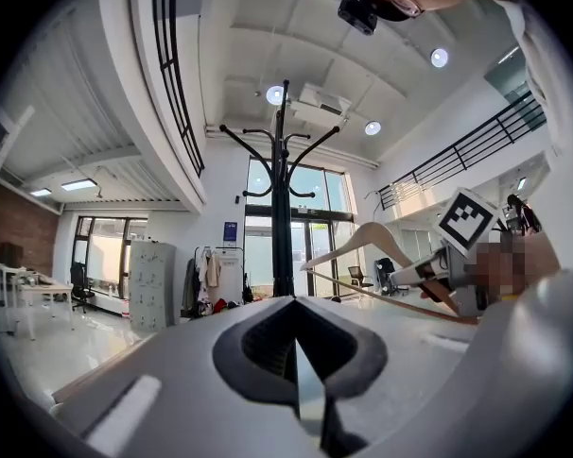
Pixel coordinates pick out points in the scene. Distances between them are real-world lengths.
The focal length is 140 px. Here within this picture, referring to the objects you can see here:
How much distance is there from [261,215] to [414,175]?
15.546 ft

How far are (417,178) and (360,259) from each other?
307.6cm

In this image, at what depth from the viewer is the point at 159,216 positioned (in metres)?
2.694

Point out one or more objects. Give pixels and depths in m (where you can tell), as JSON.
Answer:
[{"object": "hanger", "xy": [366, 237]}, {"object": "rack", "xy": [283, 191], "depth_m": 0.402}]

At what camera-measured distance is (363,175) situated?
478.1cm

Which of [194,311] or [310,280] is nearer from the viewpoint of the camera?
[194,311]

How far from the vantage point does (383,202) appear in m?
4.466

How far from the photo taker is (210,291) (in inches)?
102.47

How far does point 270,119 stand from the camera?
390.9 centimetres

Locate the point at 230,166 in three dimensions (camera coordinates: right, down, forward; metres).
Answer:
(-1.528, -1.677, 3.530)

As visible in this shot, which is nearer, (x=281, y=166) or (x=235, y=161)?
(x=281, y=166)

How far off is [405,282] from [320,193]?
4.512 metres

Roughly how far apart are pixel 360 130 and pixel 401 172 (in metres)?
2.072

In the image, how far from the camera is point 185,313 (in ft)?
7.581

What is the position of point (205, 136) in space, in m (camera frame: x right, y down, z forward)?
(-2.277, -2.563, 3.258)

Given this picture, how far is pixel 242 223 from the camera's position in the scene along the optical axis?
10.681 ft

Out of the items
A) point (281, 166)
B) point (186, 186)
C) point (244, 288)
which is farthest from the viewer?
point (244, 288)

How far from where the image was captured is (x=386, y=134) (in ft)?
12.771
